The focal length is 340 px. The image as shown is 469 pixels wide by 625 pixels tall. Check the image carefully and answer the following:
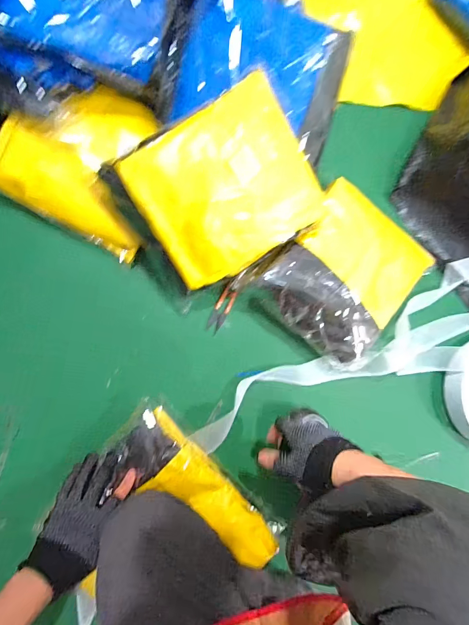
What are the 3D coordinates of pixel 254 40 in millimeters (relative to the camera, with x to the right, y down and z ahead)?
(28, -392, 492)

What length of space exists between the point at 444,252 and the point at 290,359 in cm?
39.0

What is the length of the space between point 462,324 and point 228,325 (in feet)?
1.574

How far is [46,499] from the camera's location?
547 mm

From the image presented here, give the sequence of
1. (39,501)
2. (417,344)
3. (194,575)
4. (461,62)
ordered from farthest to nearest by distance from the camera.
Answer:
(461,62), (417,344), (39,501), (194,575)

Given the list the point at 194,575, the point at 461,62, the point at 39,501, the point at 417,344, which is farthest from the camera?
the point at 461,62

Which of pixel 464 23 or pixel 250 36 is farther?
pixel 464 23

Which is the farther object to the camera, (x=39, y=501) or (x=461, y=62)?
(x=461, y=62)

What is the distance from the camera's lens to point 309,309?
0.566m

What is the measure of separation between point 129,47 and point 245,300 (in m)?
0.407

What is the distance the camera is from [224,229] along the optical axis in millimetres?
495

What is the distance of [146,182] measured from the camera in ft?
1.488

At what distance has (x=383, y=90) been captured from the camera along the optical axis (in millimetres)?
672

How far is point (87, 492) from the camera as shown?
478mm

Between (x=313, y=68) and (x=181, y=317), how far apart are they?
442mm

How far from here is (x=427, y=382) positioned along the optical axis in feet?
2.215

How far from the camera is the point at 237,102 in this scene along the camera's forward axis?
0.474m

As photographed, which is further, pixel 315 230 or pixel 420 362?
pixel 420 362

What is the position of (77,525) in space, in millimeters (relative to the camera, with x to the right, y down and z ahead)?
(-211, 286, 458)

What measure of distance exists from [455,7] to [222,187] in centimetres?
68.4

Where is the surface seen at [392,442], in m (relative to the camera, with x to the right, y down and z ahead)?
(0.309, 0.253, 0.666)

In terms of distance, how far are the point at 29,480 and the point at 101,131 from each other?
55.5 cm

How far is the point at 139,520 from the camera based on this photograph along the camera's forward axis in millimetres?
415
